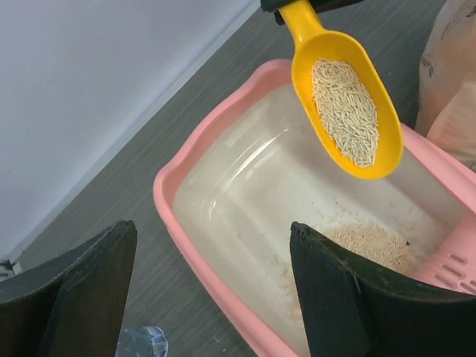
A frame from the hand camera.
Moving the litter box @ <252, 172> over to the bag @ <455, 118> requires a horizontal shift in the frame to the right.
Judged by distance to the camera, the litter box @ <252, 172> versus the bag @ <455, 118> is farther.
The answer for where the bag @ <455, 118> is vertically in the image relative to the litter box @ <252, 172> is up.
